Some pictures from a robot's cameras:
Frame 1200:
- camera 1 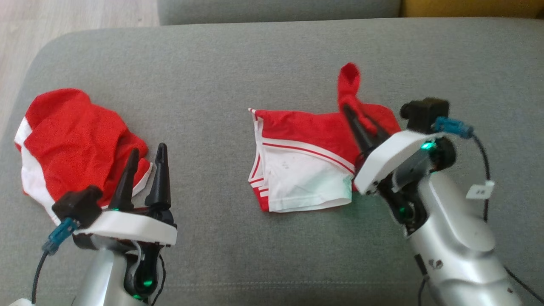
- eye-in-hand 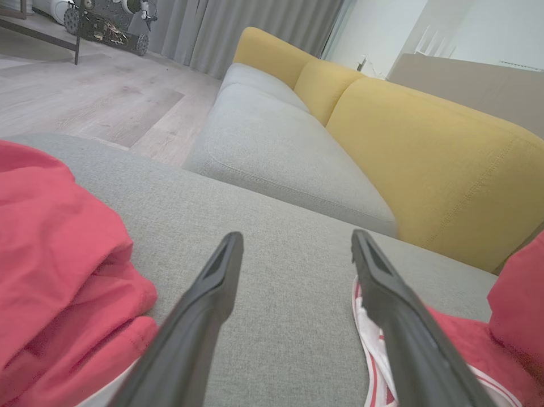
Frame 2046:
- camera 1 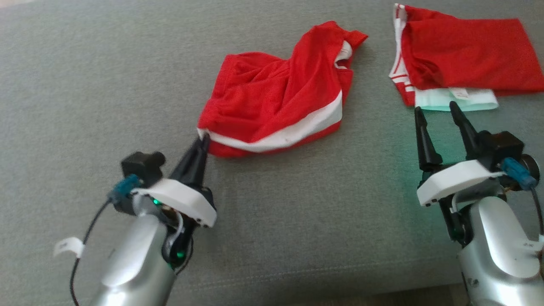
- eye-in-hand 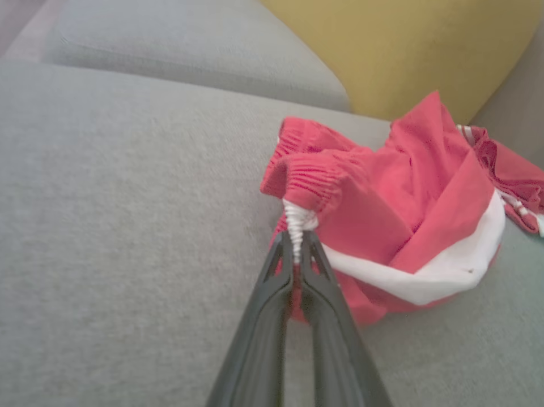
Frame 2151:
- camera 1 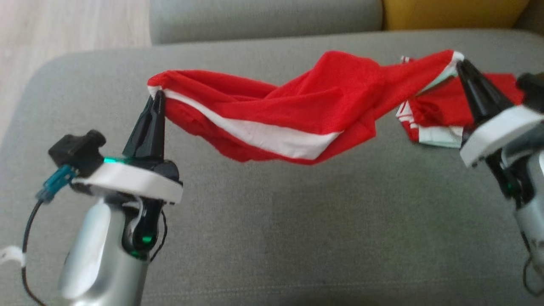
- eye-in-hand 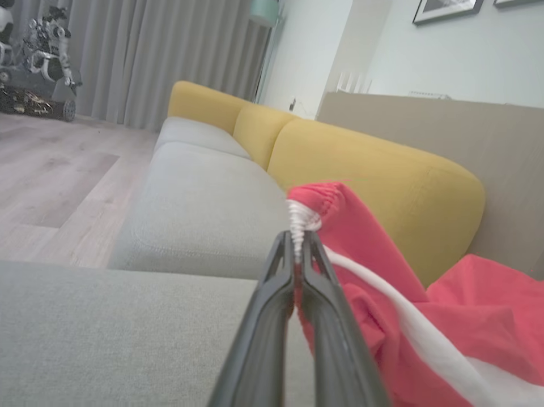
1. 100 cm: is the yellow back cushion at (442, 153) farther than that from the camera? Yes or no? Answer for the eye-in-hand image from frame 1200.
No.
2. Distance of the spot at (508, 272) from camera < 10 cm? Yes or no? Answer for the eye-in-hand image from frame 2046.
No.
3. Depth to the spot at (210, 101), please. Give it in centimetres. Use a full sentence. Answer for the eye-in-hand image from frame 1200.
The estimated depth of the spot at (210, 101) from the camera is 236.8 cm.
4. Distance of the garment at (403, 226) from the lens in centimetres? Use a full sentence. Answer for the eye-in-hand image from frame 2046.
Seen from the camera, the garment at (403, 226) lies at a depth of 14.2 cm.
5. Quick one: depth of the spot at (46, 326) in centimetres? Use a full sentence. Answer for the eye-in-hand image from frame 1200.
The range from the camera to the spot at (46, 326) is 14.6 cm.
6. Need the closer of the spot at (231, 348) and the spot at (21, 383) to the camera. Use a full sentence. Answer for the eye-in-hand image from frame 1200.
The spot at (231, 348) and the spot at (21, 383) differ in depth, and the closer of them is the spot at (21, 383).
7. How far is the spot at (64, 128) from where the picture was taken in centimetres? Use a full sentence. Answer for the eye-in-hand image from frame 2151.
The photo places the spot at (64, 128) at a depth of 243.0 cm.
